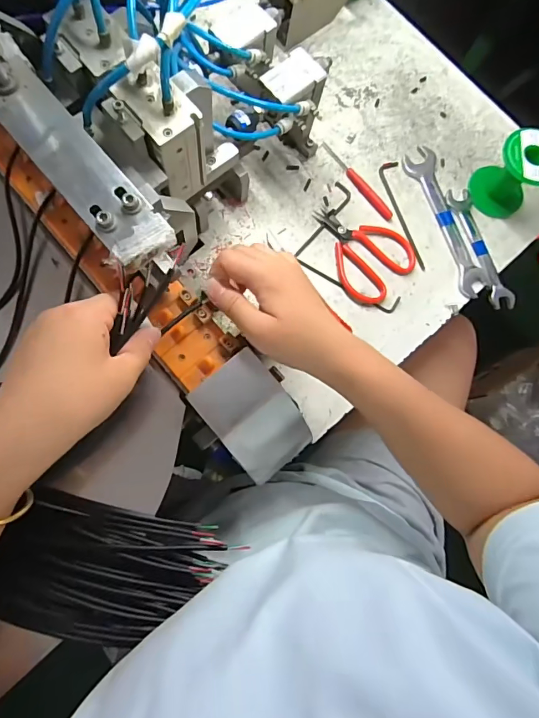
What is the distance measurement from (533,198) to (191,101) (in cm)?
45.4

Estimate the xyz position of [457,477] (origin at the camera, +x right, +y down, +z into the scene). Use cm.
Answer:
(13.6, 8.5, 32.3)

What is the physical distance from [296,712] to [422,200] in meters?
0.515

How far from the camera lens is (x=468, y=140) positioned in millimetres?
551

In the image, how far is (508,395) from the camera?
1.075 metres

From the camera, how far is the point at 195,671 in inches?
8.37

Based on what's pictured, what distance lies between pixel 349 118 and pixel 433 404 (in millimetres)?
401

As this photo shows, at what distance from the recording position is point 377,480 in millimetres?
552

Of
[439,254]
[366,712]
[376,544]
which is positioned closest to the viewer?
[366,712]

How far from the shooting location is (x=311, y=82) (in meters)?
0.414

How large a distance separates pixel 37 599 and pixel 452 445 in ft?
1.041

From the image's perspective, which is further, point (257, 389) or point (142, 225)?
point (257, 389)

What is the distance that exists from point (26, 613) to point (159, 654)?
13.8 cm

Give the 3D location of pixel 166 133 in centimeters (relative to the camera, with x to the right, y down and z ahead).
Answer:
(-7.6, -16.6, 30.0)

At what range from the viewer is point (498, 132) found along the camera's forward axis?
21.66 inches

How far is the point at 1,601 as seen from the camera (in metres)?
0.303

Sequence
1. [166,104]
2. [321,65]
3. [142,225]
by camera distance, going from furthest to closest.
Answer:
1. [321,65]
2. [166,104]
3. [142,225]

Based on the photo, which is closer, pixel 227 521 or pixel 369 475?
pixel 227 521

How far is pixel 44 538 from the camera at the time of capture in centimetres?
31.2

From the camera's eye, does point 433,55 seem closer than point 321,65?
No

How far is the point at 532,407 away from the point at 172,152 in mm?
1120

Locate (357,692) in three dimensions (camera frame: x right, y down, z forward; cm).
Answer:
(3.7, 14.1, 19.1)

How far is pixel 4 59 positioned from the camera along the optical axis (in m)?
0.271
